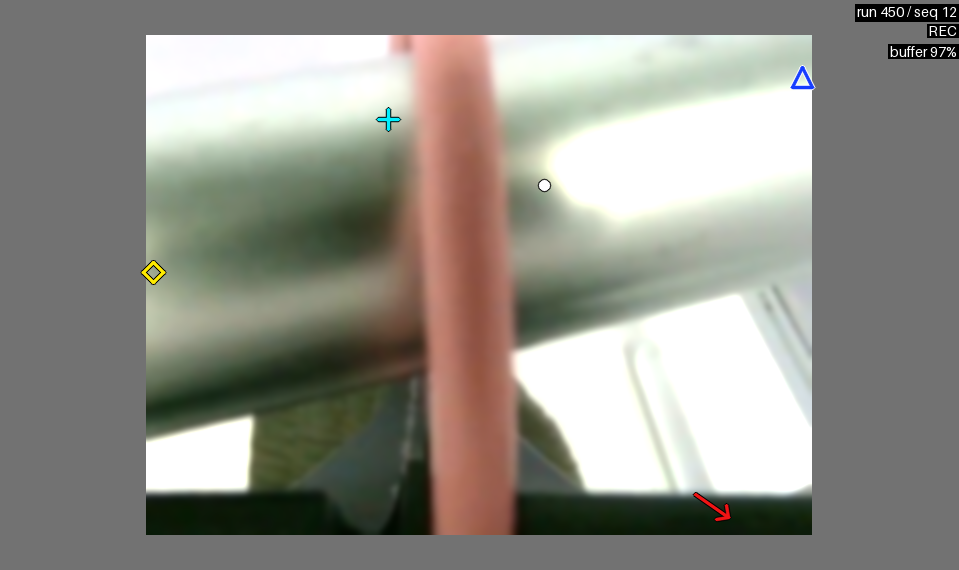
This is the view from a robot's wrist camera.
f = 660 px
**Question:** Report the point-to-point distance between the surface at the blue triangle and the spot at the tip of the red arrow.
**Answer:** 52 millimeters

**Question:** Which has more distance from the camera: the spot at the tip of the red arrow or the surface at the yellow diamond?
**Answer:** the surface at the yellow diamond

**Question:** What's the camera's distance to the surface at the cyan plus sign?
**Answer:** 60 millimeters

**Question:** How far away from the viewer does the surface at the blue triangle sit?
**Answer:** 69 millimeters

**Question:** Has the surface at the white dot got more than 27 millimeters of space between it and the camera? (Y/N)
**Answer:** Y

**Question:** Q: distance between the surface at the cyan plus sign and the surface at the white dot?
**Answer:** 16 millimeters

